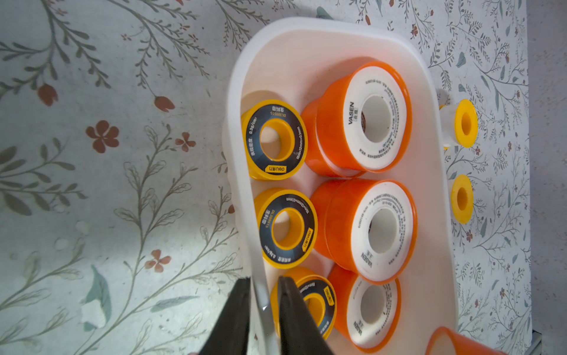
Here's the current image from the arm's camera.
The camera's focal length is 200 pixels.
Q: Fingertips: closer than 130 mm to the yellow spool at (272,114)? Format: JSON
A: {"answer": true}
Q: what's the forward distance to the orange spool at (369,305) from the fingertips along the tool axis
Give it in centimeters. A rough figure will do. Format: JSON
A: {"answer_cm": 5}
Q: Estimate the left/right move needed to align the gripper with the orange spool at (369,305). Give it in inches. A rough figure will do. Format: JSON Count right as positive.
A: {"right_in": 3}
